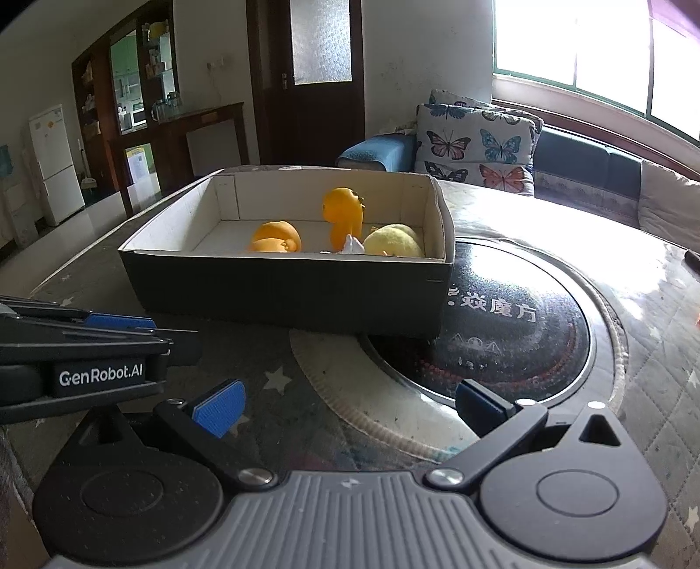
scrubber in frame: NO
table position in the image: 321,430
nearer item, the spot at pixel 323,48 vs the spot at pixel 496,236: the spot at pixel 496,236
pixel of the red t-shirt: no red t-shirt in this image
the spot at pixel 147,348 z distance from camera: 8.9 cm
